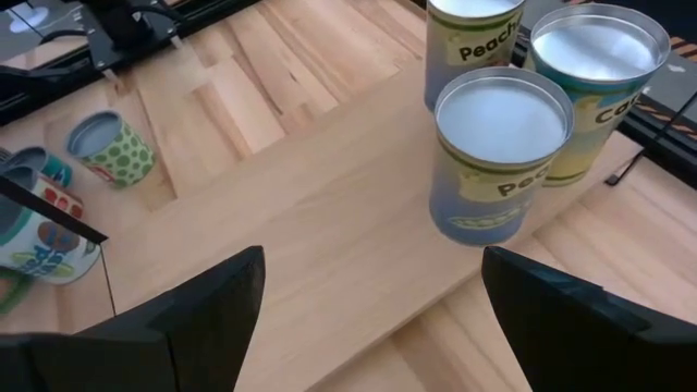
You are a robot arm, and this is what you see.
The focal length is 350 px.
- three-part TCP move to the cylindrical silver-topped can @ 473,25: Right 73 millimeters; up 81 millimeters; forward 159 millimeters
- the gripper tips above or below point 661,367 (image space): Above
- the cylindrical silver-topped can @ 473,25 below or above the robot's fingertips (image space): Above
